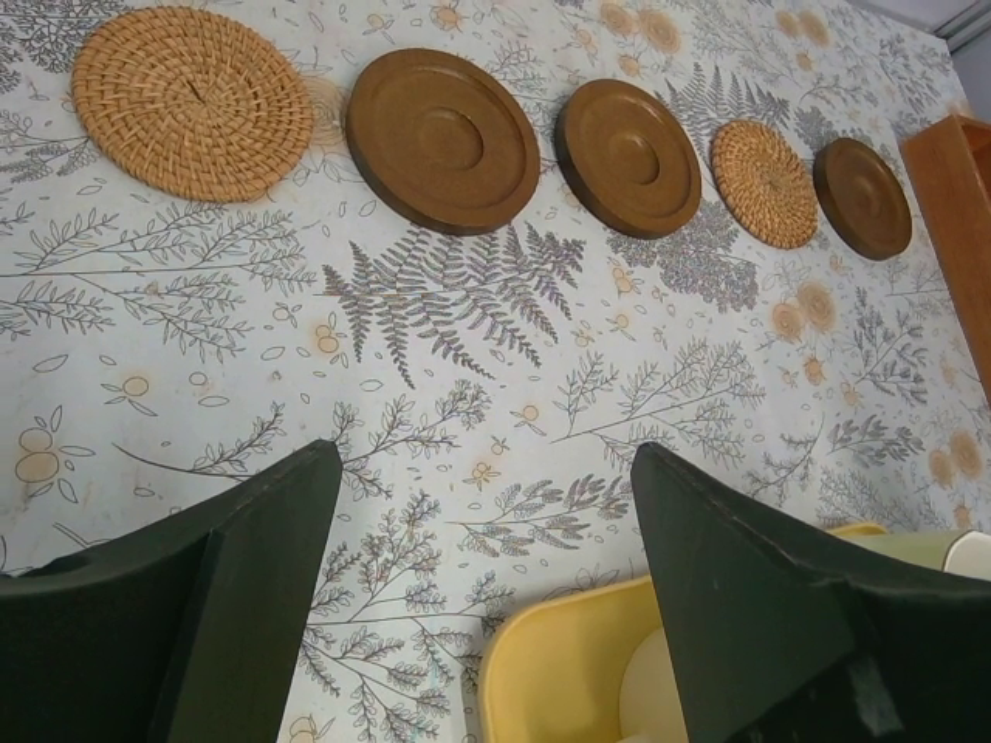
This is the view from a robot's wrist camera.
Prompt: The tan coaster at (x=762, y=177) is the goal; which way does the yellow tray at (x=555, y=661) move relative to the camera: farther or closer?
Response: farther

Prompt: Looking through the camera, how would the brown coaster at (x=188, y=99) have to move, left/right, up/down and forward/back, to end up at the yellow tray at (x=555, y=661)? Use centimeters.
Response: right 16.6 centimetres / down 25.6 centimetres / forward 0.6 centimetres

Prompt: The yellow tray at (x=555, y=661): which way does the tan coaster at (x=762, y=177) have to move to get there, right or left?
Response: left

